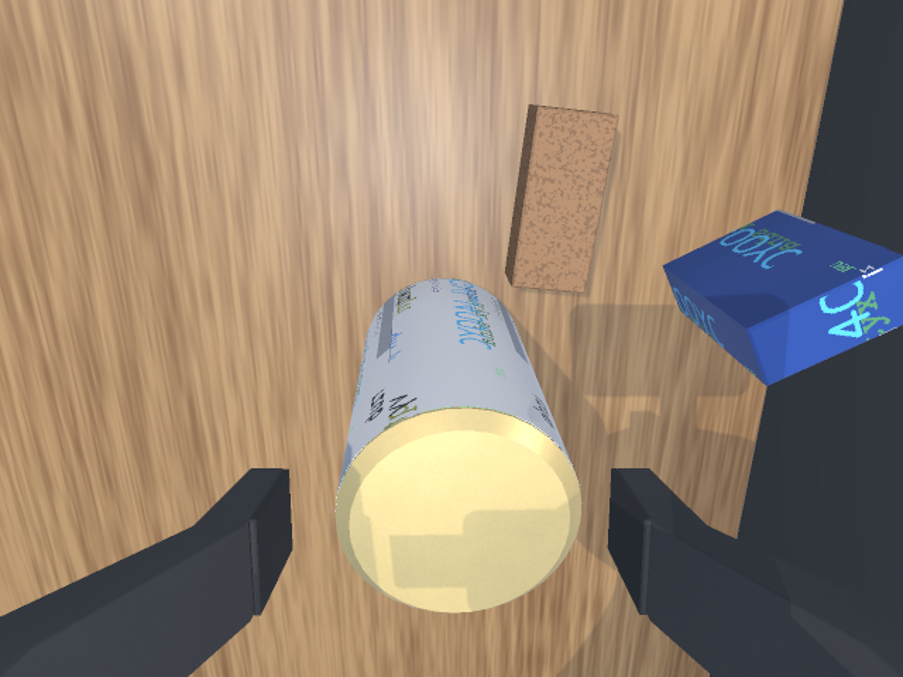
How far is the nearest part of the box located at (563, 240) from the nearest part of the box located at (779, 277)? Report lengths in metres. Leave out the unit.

0.04

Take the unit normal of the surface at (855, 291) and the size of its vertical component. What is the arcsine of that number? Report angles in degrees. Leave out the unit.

89

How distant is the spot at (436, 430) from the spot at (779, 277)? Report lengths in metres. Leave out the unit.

0.14

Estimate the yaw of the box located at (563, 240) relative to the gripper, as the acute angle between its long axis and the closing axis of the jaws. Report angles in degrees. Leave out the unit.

84

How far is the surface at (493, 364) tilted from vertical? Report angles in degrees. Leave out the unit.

0

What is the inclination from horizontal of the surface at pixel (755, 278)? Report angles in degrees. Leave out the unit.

90

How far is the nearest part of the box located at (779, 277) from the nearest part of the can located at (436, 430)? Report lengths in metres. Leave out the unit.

0.07

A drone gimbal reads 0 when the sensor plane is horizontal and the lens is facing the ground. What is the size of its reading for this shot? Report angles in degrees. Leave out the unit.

22

